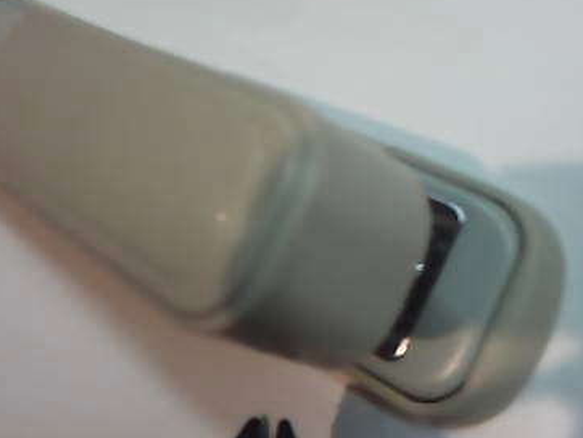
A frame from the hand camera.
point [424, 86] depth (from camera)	13 cm
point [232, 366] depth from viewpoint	14 cm
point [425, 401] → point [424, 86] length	5 cm
